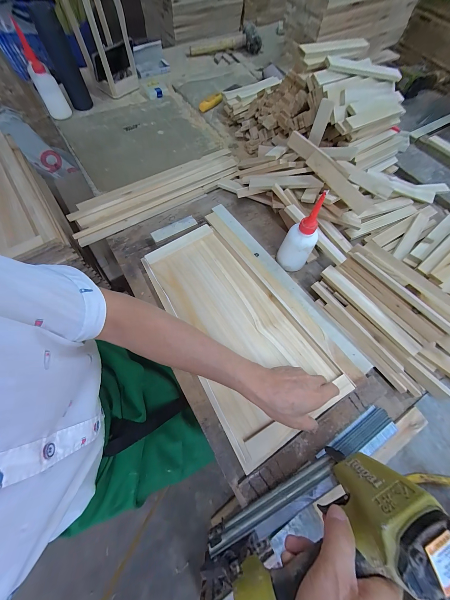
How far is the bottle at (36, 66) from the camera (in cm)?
65.3
